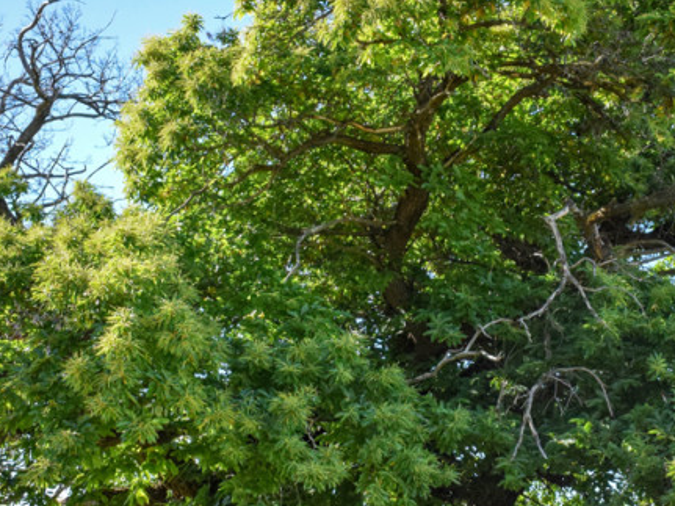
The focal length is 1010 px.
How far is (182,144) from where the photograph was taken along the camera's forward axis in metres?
12.7

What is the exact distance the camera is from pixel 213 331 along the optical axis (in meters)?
10.0

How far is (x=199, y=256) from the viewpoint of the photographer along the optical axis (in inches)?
473

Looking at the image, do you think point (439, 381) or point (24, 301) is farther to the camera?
point (439, 381)

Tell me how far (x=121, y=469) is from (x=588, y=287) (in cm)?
634

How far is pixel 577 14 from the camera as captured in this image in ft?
36.0

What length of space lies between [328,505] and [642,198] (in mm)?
6525

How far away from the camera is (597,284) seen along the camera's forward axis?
13059 millimetres

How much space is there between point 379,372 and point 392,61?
12.0 feet

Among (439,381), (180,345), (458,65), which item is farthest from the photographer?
(439,381)

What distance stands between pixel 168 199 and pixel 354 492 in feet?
15.8

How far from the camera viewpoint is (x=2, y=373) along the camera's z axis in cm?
1092

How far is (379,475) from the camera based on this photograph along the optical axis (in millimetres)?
10372

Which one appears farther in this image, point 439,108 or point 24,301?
point 439,108

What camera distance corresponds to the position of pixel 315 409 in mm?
11730

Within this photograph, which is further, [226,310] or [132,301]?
[226,310]

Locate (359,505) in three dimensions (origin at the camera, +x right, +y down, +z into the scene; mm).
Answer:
(266, 2993, 12034)

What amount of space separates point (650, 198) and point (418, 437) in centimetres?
559

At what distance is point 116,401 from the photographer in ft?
30.8

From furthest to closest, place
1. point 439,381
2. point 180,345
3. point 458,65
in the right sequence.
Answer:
1. point 439,381
2. point 458,65
3. point 180,345

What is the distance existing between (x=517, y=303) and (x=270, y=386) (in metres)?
4.28

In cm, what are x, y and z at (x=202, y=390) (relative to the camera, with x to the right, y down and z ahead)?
(-127, 130, 969)

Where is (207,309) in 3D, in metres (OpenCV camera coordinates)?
(-1.47, 0.64, 11.55)
